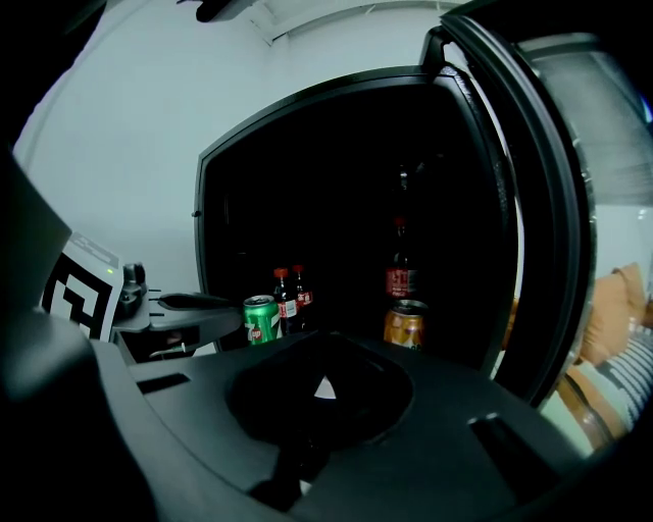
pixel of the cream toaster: Not in the image.
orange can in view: Yes.
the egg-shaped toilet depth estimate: Egg-shaped toilet not found.
